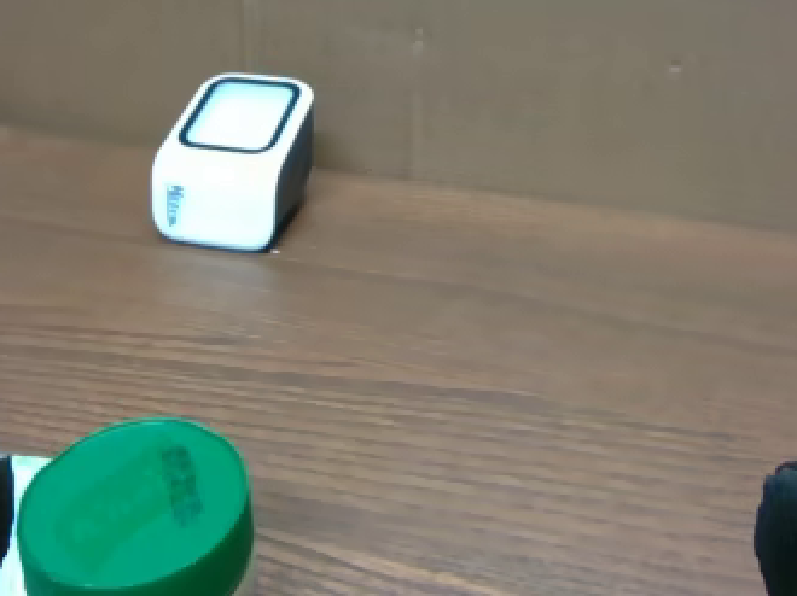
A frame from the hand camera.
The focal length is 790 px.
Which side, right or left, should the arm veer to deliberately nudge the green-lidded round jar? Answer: Left
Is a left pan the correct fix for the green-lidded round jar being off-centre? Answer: Yes
